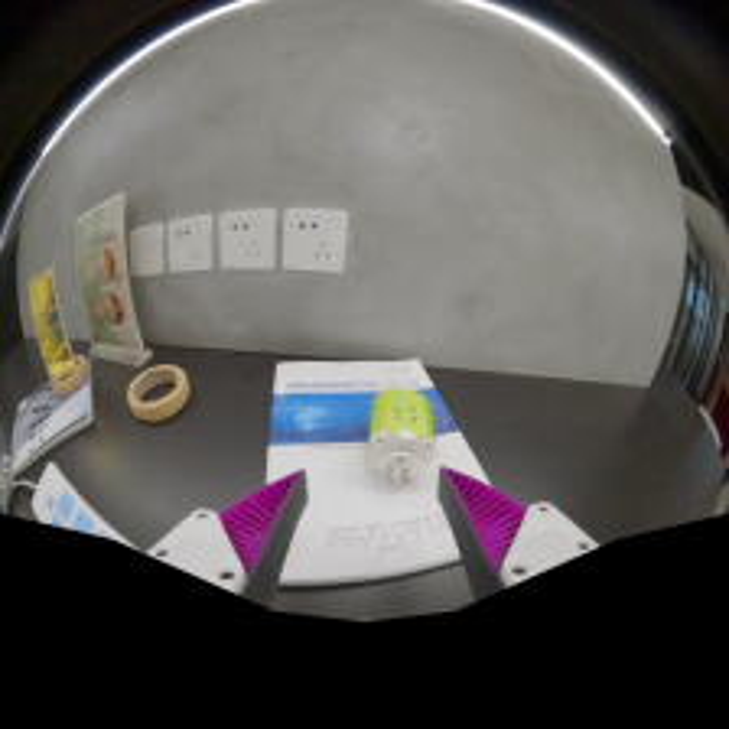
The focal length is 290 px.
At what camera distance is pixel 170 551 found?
60 millimetres

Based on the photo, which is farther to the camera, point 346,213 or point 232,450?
point 346,213

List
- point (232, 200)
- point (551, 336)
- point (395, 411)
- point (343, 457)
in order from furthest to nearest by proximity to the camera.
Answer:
point (551, 336)
point (232, 200)
point (343, 457)
point (395, 411)

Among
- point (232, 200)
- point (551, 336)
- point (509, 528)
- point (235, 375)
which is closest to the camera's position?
point (509, 528)

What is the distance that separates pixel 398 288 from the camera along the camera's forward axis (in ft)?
1.33

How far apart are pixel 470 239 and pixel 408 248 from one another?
0.09m

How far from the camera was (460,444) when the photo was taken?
30.3cm

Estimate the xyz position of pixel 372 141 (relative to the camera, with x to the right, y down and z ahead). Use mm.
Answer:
(10, -296, 293)

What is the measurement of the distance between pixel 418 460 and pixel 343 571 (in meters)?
0.12

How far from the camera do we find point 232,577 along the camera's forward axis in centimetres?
6.0

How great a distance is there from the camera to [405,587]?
0.590ft

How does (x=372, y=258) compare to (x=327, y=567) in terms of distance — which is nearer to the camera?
(x=327, y=567)

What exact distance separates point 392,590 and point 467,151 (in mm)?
511

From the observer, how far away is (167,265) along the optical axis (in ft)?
1.21

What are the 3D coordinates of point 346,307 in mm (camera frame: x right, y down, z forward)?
(-28, -84, 423)

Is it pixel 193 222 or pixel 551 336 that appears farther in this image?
pixel 551 336

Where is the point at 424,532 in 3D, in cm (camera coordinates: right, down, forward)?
(5.2, 14.6, 21.1)

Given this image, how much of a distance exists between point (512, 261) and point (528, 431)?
0.839ft

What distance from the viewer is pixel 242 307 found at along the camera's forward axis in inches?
16.48

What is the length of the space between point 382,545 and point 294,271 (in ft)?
1.19

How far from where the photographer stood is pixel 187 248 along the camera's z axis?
35.9 centimetres

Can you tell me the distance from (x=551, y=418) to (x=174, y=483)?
1.726ft

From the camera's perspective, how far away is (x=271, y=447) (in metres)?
0.28
